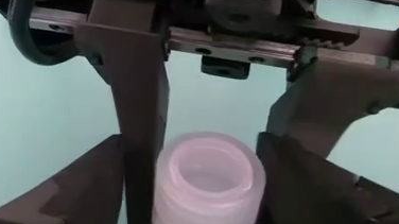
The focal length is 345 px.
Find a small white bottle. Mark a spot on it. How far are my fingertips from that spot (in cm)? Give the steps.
Where the fingertips would meet: at (190, 146), depth ≈ 10.9 cm
Small white bottle: at (204, 192), depth ≈ 9.1 cm
Ahead = object depth − fingertip depth = 9.1 − 10.9 = -1.8 cm
Right of the fingertips ≈ 0.2 cm
Down from the fingertips ≈ 0.9 cm
Distance = √(ahead² + right² + down²) = √((-1.8)² + 0.2² + 0.9²) = 2.0 cm
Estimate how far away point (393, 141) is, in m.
0.224
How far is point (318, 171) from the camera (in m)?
0.076
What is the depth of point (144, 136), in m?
0.107
